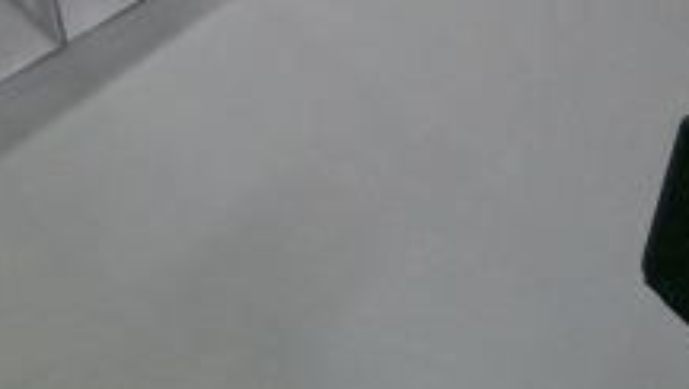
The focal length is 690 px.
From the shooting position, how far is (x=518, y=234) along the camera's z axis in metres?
0.243

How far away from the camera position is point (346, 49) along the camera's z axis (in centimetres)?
27.5

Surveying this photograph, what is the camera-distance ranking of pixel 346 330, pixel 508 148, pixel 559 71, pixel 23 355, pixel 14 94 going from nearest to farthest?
1. pixel 23 355
2. pixel 346 330
3. pixel 14 94
4. pixel 508 148
5. pixel 559 71

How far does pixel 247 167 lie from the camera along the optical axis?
0.782ft

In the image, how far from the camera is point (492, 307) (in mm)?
227

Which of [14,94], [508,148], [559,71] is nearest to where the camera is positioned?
[14,94]

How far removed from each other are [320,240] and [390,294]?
0.028m

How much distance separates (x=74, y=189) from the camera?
0.221m

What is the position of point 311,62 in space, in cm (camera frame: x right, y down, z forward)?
(-1.4, -5.1, 26.9)

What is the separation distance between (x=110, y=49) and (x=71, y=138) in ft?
0.142

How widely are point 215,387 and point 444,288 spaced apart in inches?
3.14

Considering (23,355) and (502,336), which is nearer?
(23,355)

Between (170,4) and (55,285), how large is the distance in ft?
0.415

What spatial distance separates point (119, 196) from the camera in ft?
0.733

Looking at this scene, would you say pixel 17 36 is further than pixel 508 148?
No

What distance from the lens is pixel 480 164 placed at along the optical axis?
256mm

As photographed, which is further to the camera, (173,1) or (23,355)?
(173,1)

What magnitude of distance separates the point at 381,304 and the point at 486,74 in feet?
0.362

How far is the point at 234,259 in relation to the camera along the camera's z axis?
0.219 m

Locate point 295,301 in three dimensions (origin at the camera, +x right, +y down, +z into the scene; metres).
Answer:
(-0.016, 0.033, 0.215)

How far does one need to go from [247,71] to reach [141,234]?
0.258 feet

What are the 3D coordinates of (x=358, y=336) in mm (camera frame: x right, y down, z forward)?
(4, 43, 213)

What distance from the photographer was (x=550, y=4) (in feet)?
1.011
